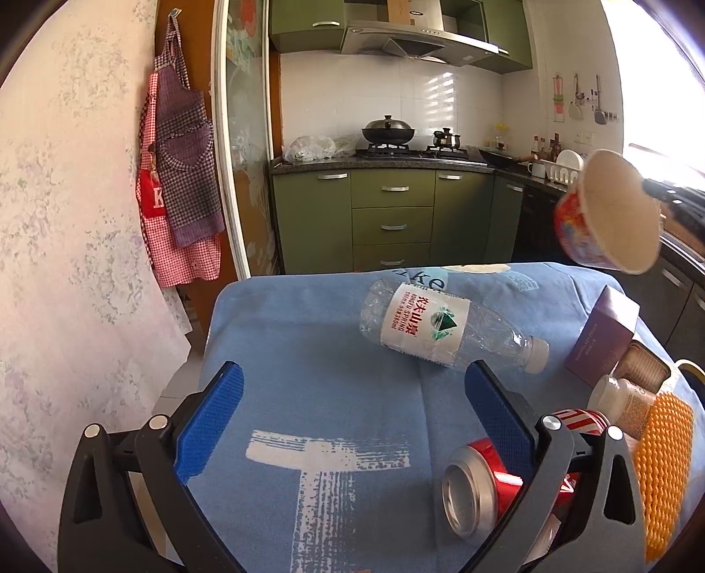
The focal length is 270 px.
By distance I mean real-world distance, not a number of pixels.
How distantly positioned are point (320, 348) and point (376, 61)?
1.958 meters

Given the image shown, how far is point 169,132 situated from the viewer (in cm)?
59.1

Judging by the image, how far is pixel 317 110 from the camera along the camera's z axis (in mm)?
1506

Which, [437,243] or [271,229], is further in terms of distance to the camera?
[437,243]

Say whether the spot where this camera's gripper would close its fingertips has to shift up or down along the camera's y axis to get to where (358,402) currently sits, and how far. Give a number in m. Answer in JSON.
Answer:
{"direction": "down", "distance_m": 0.056}

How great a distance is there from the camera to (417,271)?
0.348m

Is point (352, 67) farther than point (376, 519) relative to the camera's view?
Yes

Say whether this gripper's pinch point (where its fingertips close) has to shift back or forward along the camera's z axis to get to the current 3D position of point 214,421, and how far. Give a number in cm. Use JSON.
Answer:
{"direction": "back", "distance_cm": 4.9}

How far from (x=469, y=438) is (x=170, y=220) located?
3.075 feet

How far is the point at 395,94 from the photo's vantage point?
148.9cm

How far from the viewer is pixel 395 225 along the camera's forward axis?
146.2 centimetres

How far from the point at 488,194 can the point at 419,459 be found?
63.56 inches

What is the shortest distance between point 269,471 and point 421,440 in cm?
11.3

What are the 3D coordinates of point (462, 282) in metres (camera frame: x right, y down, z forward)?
(0.142, -0.011, 0.327)

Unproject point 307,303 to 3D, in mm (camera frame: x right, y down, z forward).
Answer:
(-49, 14, 310)

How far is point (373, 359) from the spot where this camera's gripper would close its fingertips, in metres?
0.124

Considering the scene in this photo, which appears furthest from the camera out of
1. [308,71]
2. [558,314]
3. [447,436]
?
[308,71]

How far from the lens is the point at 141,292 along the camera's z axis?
2.180ft

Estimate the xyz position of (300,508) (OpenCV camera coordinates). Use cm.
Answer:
(-3.2, 14.0, 13.2)

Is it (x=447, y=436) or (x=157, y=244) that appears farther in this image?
(x=157, y=244)

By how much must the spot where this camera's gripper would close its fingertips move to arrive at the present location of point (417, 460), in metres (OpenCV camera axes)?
(0.048, 0.085, 0.031)

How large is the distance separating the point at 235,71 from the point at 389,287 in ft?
3.176

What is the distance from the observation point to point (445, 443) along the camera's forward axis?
0.171 meters

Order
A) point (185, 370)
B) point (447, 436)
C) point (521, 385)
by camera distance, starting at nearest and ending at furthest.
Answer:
point (447, 436), point (521, 385), point (185, 370)

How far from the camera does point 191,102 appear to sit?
0.576 m

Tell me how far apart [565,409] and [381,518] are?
187 mm

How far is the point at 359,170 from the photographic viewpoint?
1297 millimetres
